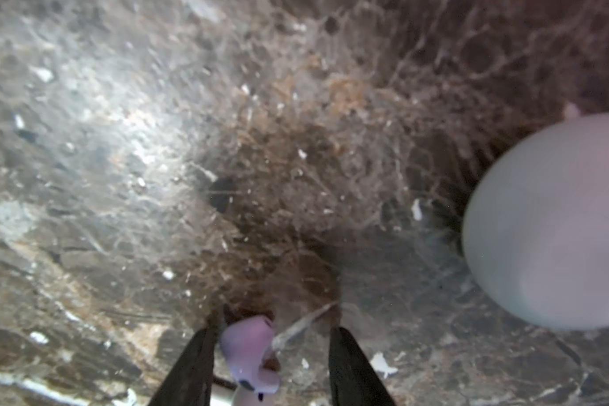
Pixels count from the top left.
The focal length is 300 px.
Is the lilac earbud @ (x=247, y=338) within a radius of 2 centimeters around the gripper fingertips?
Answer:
yes
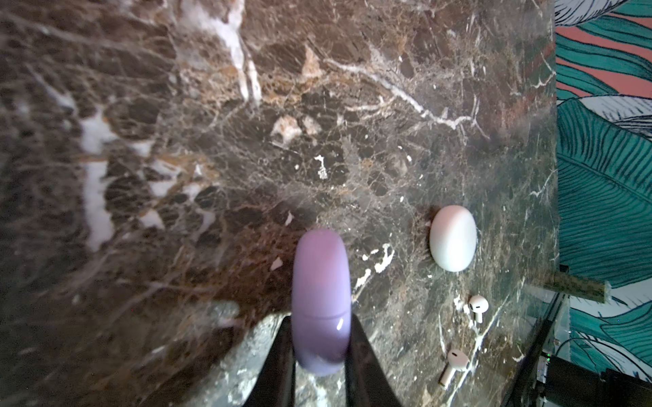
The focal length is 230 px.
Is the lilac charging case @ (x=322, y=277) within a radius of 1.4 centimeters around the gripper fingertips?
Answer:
no
